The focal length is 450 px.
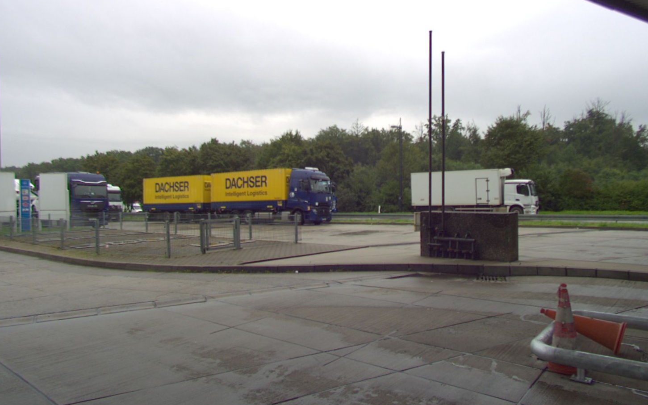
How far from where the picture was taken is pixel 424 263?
9706mm

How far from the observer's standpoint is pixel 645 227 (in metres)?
21.4

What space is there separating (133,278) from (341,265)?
4421 millimetres

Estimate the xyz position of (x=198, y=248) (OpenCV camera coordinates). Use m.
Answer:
(-3.67, 1.32, 13.13)

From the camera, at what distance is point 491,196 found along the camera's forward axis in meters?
35.4

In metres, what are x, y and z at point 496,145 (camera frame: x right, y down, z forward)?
(17.32, -5.55, 44.24)

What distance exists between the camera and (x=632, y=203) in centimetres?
3786

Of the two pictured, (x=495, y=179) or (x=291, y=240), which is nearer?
(x=291, y=240)

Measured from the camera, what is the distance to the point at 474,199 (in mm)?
36112

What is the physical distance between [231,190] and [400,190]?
1766cm

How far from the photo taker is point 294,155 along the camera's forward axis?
53.6 m

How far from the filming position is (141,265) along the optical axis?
413 inches

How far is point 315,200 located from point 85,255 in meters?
19.0

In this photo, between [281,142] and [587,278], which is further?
[281,142]

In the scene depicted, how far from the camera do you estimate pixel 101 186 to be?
3055 cm

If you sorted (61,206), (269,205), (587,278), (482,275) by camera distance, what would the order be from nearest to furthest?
(587,278)
(482,275)
(61,206)
(269,205)

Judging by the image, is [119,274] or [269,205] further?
[269,205]

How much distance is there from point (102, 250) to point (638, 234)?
68.8ft

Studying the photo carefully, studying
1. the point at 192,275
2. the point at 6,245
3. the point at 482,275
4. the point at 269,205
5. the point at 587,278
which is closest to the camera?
the point at 587,278

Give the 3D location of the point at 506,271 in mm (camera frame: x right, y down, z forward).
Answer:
(3692, 1351, 8955)

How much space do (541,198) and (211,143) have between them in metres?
45.4

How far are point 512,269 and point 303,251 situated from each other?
5.63 metres

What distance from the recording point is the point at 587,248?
13.7 metres
